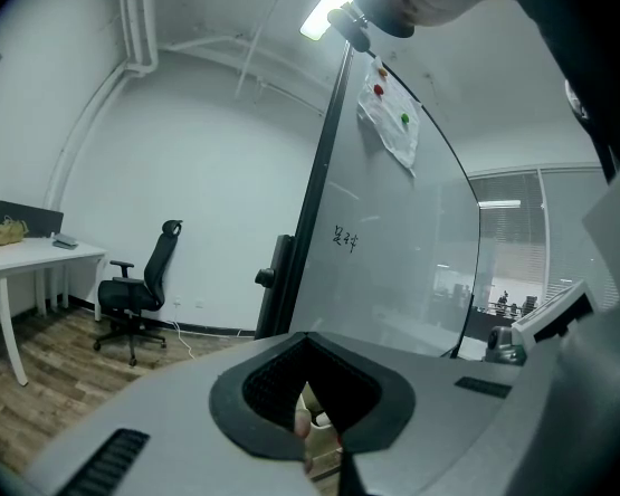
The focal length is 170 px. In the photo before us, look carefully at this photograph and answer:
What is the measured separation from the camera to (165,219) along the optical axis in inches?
55.67

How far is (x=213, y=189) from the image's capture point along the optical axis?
5.387 feet

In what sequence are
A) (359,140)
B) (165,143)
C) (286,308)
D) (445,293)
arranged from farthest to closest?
(165,143) > (445,293) > (359,140) > (286,308)

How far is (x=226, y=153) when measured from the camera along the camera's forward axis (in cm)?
166.2

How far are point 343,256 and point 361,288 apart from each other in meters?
0.070

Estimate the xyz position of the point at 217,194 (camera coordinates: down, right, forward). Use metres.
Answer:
(-0.588, -1.015, 1.664)

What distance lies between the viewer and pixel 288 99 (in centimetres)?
197.7

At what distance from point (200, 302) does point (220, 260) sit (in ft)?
1.764

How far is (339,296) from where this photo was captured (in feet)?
0.803

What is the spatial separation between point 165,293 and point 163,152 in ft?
5.021

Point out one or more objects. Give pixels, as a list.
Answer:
- office chair [136, 283]

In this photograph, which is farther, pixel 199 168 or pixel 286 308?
pixel 199 168

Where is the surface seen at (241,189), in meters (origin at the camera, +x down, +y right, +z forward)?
(-0.677, -0.779, 1.794)

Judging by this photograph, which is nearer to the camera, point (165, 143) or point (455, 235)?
point (455, 235)

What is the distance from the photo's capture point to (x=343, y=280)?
0.247 meters

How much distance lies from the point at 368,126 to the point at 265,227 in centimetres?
182.7

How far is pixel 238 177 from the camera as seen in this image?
1.762 metres

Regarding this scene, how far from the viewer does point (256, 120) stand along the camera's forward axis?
1.789m
